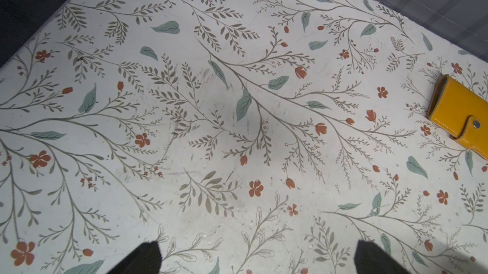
Along the tool axis, the yellow wallet at <469, 119> sits beyond the tool tip by 19 centimeters.
To center on the yellow wallet at <469, 119>, the arm must translate right.
